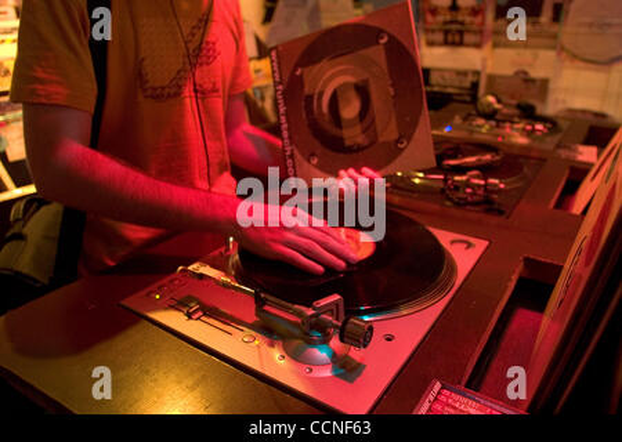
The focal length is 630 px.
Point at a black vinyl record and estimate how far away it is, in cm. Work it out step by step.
Position in the image: (369, 279)
Endpoints: (242, 282), (452, 268)
Size in the image = √((452 - 242)² + (282 - 268)²) = 210 px
True size ≈ 29.0 cm
Distance = focal length · true size / size in the image = 630 · 29.0 / 210 = 87.0 cm
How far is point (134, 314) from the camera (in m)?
0.846
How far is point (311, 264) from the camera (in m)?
0.871
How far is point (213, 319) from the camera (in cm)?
81.8
